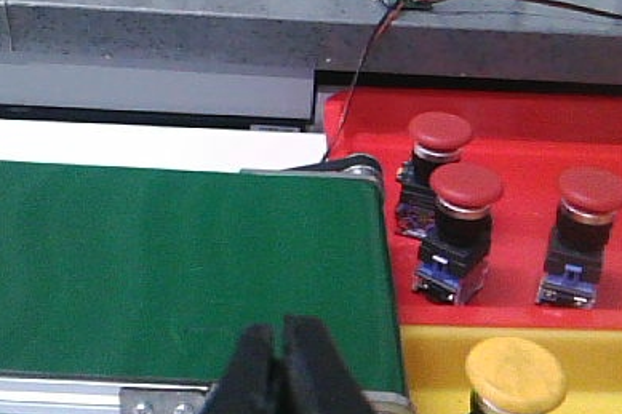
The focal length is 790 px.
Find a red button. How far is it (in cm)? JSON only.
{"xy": [594, 191], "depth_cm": 40.9}
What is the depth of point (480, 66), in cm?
56.8
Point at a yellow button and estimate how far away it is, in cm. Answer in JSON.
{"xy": [515, 374], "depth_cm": 30.3}
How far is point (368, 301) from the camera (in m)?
0.347
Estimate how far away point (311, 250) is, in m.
0.376
